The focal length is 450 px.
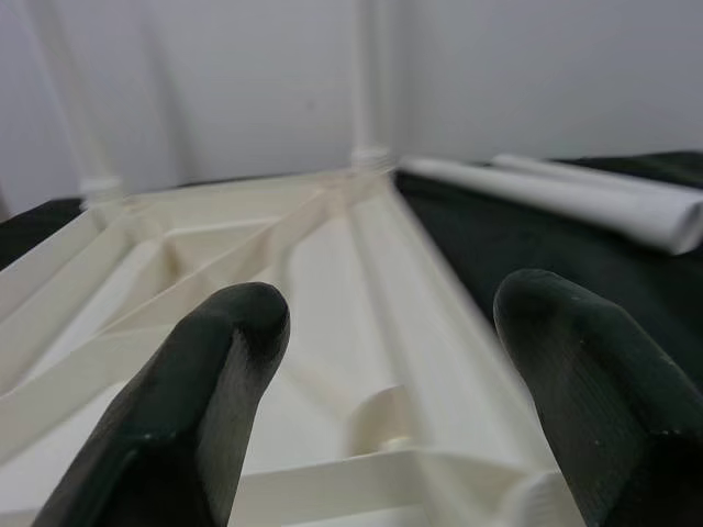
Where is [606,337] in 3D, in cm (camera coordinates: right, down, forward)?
(3.8, 1.2, 6.8)

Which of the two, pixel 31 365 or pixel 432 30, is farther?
pixel 432 30

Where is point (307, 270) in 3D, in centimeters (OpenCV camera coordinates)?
(-4.3, 0.8, 37.9)

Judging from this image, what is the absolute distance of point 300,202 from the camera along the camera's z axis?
0.510 m

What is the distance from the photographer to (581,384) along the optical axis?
0.070m

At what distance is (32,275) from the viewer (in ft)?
1.266

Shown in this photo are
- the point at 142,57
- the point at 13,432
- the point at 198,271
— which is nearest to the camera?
the point at 13,432

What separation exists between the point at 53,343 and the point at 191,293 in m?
0.098

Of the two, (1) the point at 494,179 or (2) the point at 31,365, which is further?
(1) the point at 494,179

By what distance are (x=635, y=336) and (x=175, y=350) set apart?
0.070 meters

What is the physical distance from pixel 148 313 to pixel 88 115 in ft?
0.990

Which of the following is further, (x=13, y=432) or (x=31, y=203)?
(x=31, y=203)

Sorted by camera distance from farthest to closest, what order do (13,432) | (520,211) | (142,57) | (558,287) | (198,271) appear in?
(142,57) > (520,211) > (198,271) > (13,432) > (558,287)

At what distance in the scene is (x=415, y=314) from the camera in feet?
0.919

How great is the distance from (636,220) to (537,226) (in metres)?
0.078

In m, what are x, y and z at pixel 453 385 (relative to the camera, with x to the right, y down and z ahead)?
(0.046, 0.060, 0.214)

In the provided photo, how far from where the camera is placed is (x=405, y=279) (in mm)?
323

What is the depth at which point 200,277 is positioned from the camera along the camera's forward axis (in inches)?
13.80

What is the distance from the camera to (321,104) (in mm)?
626

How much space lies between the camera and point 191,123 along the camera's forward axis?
25.56 inches

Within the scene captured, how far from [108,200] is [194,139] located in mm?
189

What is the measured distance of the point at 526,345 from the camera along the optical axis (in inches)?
3.56

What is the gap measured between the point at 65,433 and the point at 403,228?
291 millimetres
